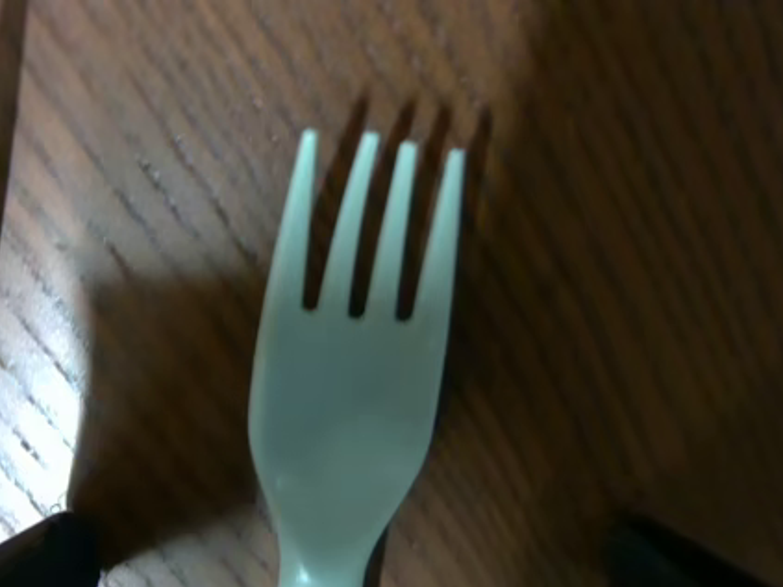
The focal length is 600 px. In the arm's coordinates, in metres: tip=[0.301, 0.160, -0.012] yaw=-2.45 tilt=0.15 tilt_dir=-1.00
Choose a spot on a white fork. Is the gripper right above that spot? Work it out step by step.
White fork: at (347, 369)
Spot straight below the gripper: (338, 547)
Offset right in the image ≈ 0.001 m
Offset up in the image ≈ 0.032 m
Image right, in the arm's axes = (cos(yaw), sin(yaw)) = (cos(-2.45), sin(-2.45)) = (-0.770, -0.638)
Image up, in the arm's axes = (-sin(yaw), cos(yaw)) = (0.638, -0.770)
Move = offset right × image right + offset up × image up = 0.001 × (-0.770, -0.638) + 0.032 × (0.638, -0.770) = (0.020, -0.025) m
New position = tip + move = (0.301, 0.160) + (0.020, -0.025) = (0.321, 0.135) m
Distance to move = √(0.020² + (-0.025)²) = 0.032 m
Lined up (within 0.02 m)? 0.032 ≥ 0.02, so no
